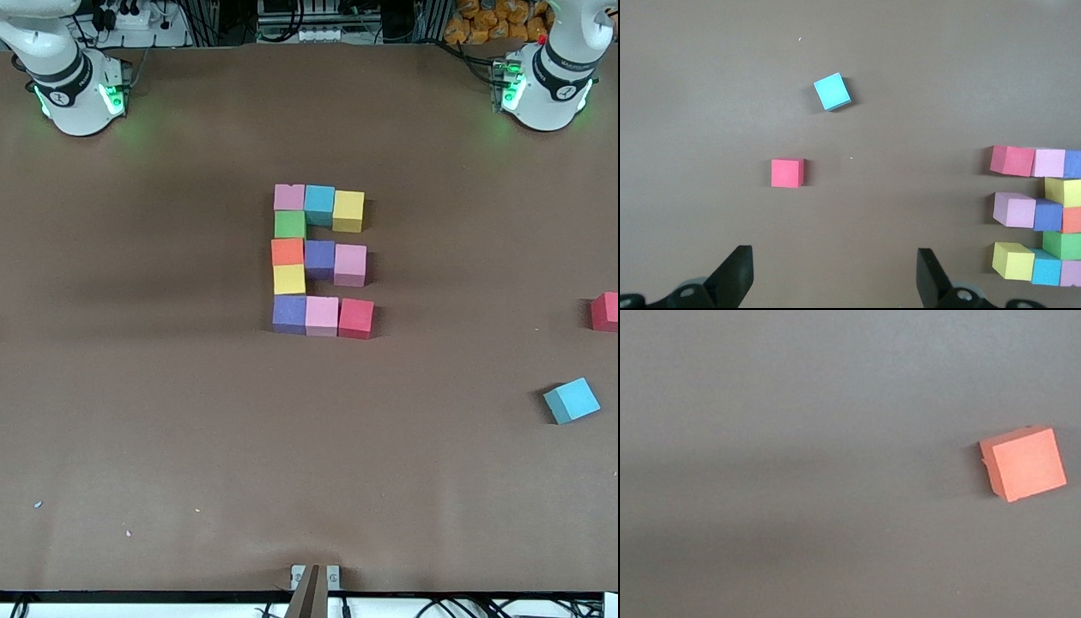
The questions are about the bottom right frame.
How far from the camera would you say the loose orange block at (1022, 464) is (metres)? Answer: Roughly 0.568 metres.
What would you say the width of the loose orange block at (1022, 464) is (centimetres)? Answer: Looks like 7.3 centimetres.
